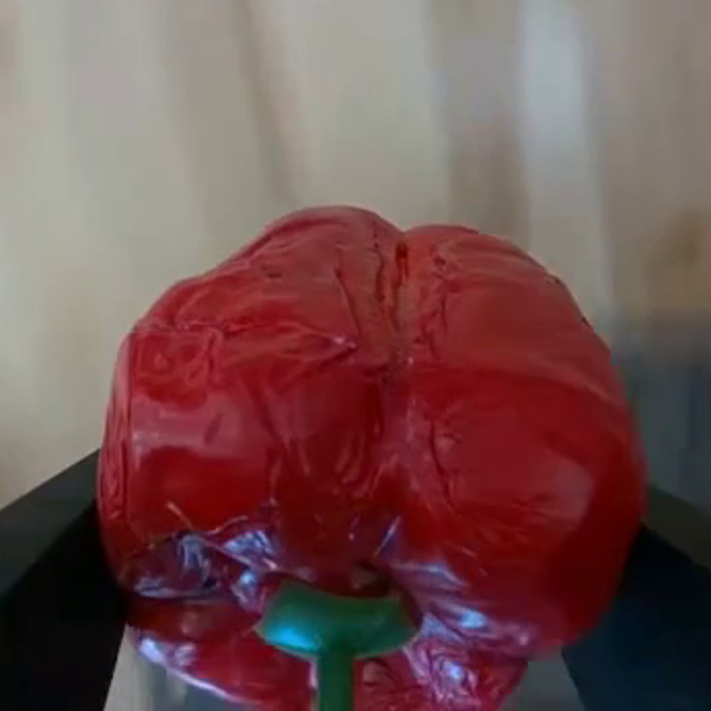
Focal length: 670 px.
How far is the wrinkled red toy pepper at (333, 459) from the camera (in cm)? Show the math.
True size ~ 6.2 cm
Edges: (99, 459), (642, 459)
Size in pixels = 642 - 99 = 543 px
Depth = focal length * true size / size in pixels = 670 * 6.2 / 543 = 7.7 cm
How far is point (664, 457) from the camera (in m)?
0.221
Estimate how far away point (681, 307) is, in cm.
21.0
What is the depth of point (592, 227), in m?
0.211
